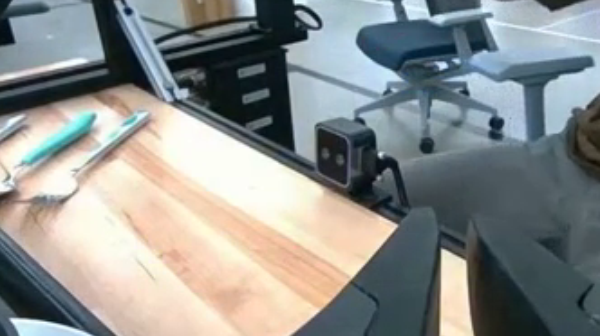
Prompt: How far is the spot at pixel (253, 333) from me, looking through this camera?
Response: 35.9 cm

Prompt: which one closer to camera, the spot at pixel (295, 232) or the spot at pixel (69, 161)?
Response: The spot at pixel (295, 232)

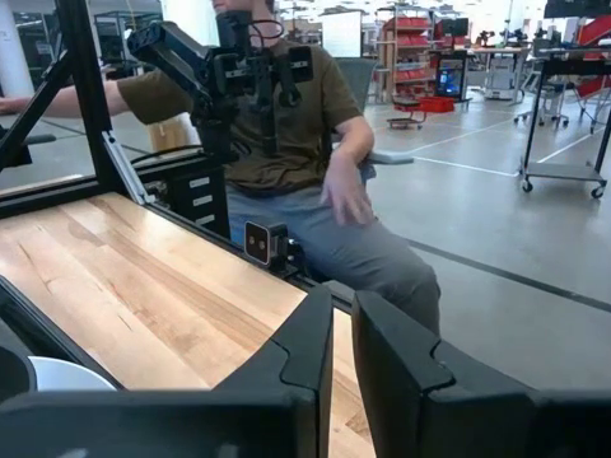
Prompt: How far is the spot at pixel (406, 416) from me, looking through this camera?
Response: 6.5 cm

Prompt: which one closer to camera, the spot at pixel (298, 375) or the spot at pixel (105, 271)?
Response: The spot at pixel (298, 375)

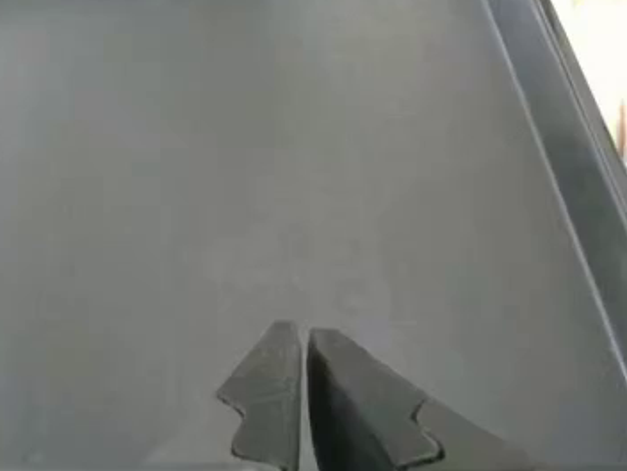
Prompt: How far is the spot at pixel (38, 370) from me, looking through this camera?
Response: 23.1 cm

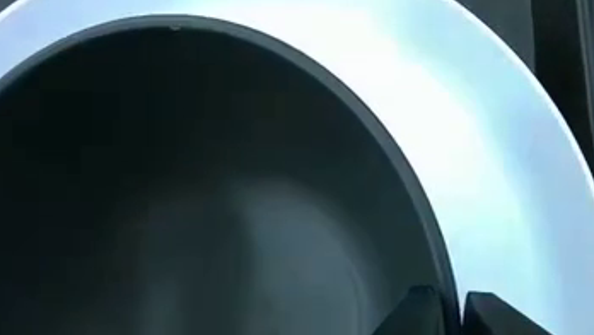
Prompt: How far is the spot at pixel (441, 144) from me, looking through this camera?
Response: 20.8 cm

